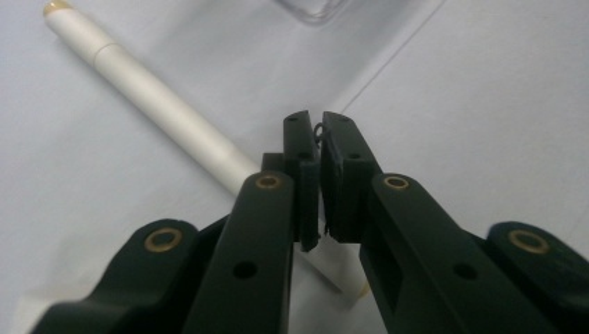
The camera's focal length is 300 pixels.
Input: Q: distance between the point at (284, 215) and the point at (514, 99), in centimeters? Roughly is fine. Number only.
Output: 11
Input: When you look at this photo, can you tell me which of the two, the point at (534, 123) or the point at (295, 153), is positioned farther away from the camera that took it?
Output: point at (534, 123)
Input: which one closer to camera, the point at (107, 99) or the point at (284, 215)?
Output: point at (284, 215)
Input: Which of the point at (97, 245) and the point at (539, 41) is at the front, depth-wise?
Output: point at (97, 245)
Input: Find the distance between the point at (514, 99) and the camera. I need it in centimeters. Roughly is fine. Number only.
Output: 12
